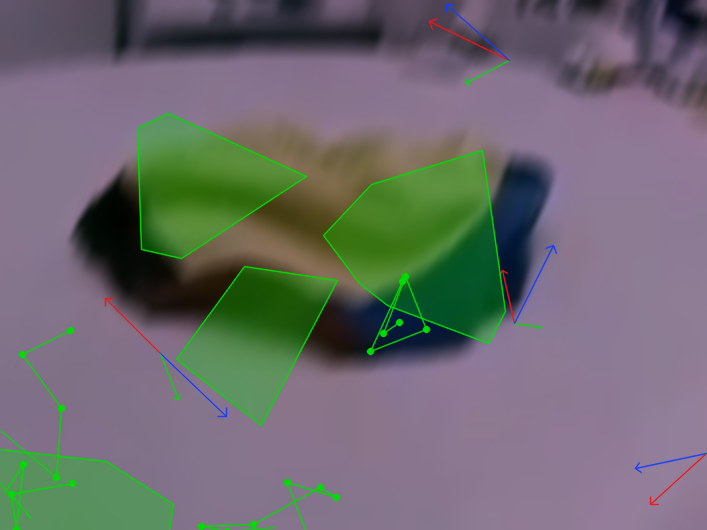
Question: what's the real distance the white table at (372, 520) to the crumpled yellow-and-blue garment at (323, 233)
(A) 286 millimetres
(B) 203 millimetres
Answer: B

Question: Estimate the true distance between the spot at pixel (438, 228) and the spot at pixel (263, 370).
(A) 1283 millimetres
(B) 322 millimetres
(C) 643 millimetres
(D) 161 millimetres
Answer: D

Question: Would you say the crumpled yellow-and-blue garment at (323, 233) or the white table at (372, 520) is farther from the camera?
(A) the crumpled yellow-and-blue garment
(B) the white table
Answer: A

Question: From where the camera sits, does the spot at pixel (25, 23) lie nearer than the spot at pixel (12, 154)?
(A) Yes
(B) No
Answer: B

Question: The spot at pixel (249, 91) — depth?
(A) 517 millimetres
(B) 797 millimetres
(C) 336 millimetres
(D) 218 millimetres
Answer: B

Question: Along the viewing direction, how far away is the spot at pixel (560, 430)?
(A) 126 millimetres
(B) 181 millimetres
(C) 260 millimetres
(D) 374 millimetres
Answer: C

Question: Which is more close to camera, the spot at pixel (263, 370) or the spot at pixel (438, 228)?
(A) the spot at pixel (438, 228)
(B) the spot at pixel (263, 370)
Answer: B

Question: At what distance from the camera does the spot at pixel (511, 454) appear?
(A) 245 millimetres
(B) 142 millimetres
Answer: A

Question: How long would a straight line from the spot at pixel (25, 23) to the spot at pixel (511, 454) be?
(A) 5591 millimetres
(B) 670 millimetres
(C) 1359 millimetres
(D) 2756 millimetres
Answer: D

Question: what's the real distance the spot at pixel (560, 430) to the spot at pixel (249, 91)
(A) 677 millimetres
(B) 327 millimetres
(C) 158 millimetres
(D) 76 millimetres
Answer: A

